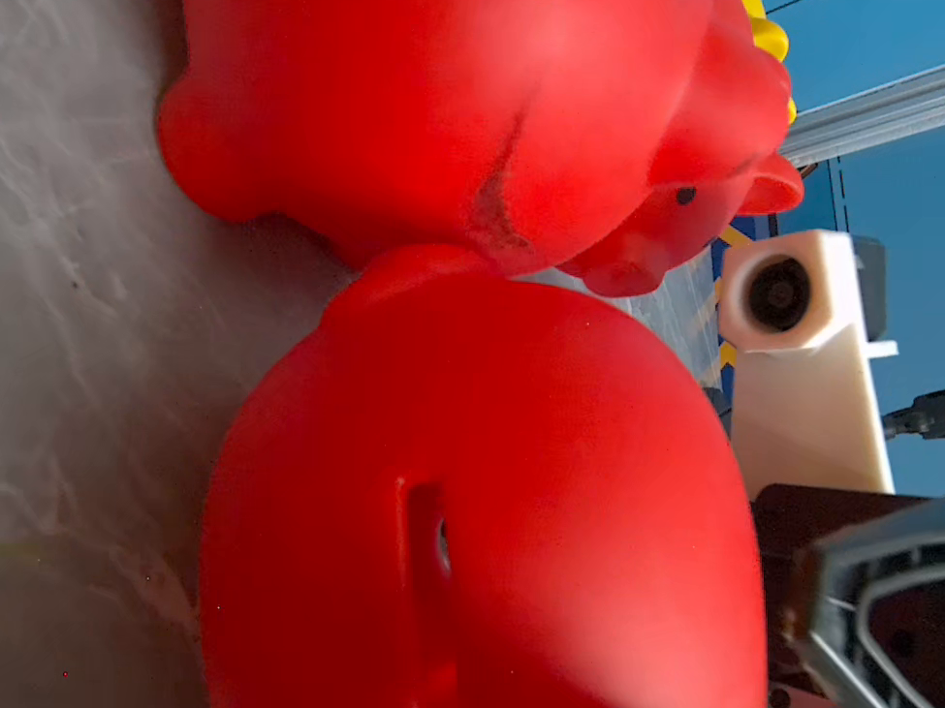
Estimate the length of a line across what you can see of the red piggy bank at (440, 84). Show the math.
Actual size ≈ 12.4 cm
Opposite edges: (175, 84), (789, 84)
Apparent size = 789 - 175 = 614 px
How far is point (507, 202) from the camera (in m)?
0.122
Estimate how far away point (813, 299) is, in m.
0.188
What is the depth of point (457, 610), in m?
0.080
